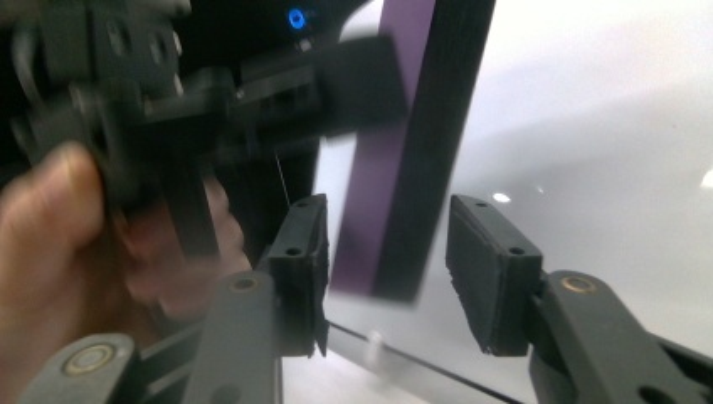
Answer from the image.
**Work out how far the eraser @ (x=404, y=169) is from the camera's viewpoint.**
10.0 cm

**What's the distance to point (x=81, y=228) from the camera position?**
11.4 cm

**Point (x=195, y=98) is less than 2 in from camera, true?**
nope

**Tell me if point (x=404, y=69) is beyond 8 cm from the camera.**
yep

